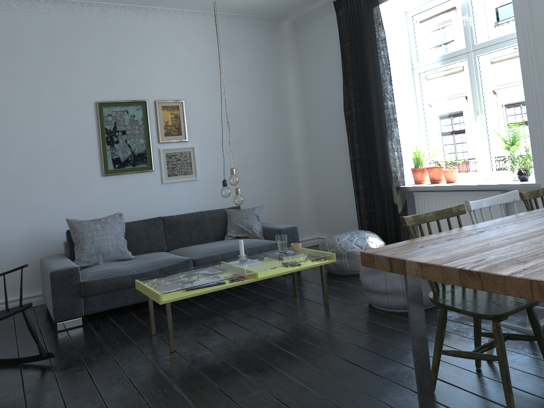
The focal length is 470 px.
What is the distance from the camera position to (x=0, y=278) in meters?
4.64

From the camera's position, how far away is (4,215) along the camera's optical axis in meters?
4.63

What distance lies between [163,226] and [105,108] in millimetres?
1442

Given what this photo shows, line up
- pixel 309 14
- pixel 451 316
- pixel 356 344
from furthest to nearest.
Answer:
1. pixel 309 14
2. pixel 451 316
3. pixel 356 344

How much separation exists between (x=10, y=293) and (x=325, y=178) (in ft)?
12.4

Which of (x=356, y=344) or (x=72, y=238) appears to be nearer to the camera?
(x=356, y=344)

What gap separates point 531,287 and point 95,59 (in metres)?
4.84

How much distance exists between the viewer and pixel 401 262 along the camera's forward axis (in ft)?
6.08

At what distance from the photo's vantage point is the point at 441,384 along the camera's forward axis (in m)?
2.36

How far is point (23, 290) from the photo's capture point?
474 cm

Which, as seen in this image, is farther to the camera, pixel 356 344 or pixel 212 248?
pixel 212 248

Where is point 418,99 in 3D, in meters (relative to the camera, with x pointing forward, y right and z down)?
(5.27, 1.68, -1.19)

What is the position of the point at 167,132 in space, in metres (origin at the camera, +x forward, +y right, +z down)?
(5.42, -1.23, -0.84)

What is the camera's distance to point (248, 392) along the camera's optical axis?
249 cm

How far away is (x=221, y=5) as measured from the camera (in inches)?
210

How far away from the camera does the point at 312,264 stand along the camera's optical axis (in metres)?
3.62

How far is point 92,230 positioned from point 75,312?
84cm

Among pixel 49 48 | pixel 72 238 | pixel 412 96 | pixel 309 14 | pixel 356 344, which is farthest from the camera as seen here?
pixel 309 14

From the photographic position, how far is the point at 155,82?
17.5 ft

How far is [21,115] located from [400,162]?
3.90 meters

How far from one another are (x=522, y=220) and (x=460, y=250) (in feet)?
2.44

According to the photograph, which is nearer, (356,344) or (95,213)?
(356,344)

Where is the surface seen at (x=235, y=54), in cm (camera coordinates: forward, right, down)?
(585, -47, -191)
